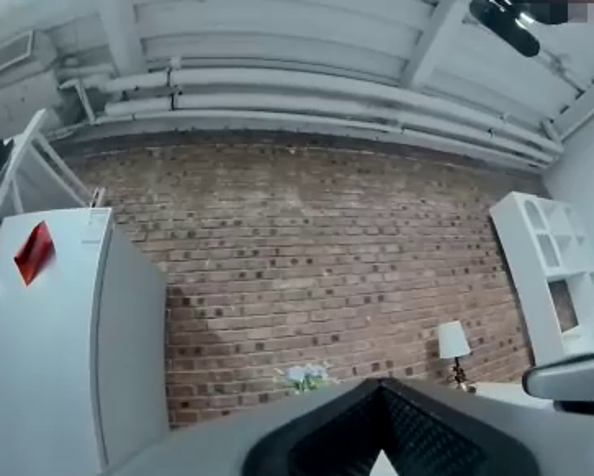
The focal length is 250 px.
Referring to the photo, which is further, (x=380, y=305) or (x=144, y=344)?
(x=380, y=305)

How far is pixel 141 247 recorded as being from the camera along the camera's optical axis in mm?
1314

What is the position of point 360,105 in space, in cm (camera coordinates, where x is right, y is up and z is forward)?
(38.4, 89.9, 152.6)

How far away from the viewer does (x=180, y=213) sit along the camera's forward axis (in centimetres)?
141.2

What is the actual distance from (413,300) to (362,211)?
623 mm

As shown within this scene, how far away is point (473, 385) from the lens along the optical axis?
0.881 metres

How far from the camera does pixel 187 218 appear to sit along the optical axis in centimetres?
140.3

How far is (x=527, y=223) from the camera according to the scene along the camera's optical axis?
1.173m

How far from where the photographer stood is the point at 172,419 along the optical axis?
96.1 cm

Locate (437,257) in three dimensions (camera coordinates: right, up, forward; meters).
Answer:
(0.881, -0.115, 1.379)

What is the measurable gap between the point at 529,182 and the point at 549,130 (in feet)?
2.164

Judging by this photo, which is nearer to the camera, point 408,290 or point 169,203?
point 408,290

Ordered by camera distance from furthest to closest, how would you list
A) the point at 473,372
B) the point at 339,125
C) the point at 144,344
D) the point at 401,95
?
the point at 339,125, the point at 401,95, the point at 473,372, the point at 144,344

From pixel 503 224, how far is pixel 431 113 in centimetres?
100.8

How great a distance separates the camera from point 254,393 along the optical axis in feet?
3.377

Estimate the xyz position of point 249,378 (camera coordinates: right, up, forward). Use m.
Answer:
(-0.246, -0.636, 1.060)

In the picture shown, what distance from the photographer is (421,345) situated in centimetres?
113.3

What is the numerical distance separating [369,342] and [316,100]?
1.485 metres

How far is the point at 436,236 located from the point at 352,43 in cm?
147.5

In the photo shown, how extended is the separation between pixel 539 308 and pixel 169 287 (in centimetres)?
216.6

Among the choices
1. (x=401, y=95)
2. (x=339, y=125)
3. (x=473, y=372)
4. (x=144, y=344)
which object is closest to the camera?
(x=144, y=344)

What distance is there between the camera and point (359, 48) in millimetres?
1504

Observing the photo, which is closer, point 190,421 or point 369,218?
point 190,421
